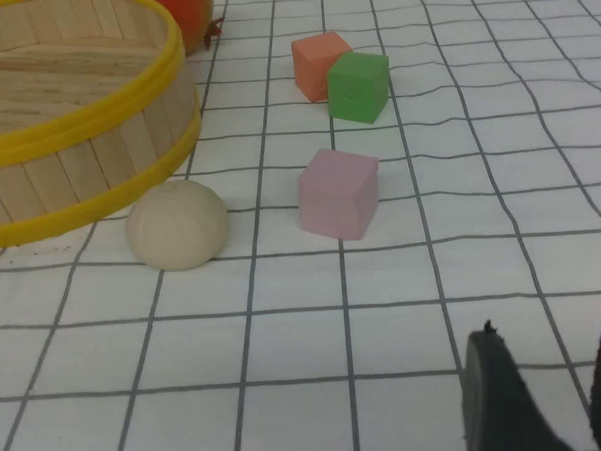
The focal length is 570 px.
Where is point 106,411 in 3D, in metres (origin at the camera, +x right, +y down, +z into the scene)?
(-0.083, 0.080, 0.247)

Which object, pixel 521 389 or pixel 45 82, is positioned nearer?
pixel 521 389

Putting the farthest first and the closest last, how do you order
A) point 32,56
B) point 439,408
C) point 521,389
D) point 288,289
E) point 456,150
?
point 32,56
point 456,150
point 288,289
point 439,408
point 521,389

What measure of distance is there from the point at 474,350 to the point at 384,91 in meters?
0.316

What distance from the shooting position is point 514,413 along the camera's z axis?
8.3 cm

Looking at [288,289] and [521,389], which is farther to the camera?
[288,289]

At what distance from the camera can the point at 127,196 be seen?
349 millimetres

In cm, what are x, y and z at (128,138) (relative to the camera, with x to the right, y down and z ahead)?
(-9.8, -5.0, 33.2)

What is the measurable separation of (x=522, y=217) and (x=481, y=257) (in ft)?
0.130

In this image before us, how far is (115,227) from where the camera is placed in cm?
33.6

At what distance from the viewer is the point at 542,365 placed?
0.237 metres

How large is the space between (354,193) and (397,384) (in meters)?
0.096

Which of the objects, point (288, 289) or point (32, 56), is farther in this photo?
point (32, 56)

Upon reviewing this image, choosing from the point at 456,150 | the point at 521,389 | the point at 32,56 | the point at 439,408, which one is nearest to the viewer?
the point at 521,389

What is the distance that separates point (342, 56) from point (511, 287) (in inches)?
7.99

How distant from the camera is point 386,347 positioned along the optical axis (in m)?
0.253

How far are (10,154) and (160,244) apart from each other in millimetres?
89

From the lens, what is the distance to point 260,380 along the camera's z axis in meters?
0.248

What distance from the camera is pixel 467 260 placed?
28.7cm

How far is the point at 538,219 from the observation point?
30.4 cm

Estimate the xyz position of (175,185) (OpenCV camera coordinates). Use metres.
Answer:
(-0.066, -0.021, 0.304)

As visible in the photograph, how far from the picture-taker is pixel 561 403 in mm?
223

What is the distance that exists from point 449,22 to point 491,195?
0.237m
